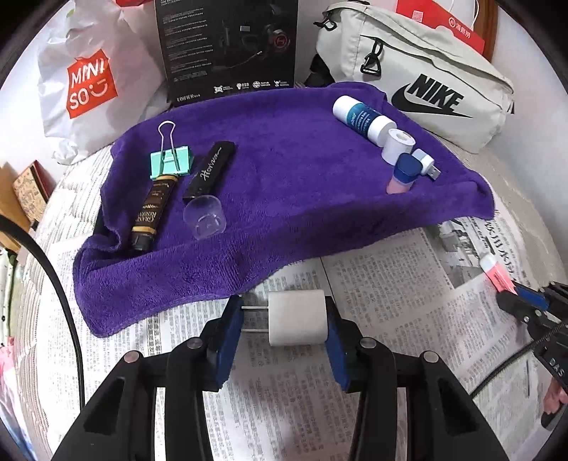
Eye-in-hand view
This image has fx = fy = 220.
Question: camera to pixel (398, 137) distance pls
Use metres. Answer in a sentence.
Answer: From the lens, pixel (398, 137) is about 0.174 m away.

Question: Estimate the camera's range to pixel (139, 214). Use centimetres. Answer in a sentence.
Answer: The distance from the camera to pixel (139, 214) is 14.5 cm.

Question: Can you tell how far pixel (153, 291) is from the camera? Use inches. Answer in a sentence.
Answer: In camera coordinates, pixel (153, 291) has a depth of 4.2 in.

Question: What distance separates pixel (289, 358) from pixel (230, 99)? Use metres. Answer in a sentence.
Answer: Pixel (289, 358) and pixel (230, 99) are 0.265 m apart.

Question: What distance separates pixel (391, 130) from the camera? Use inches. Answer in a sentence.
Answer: From the lens, pixel (391, 130) is about 7.0 in away.

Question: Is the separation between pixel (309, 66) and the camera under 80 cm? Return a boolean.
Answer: true

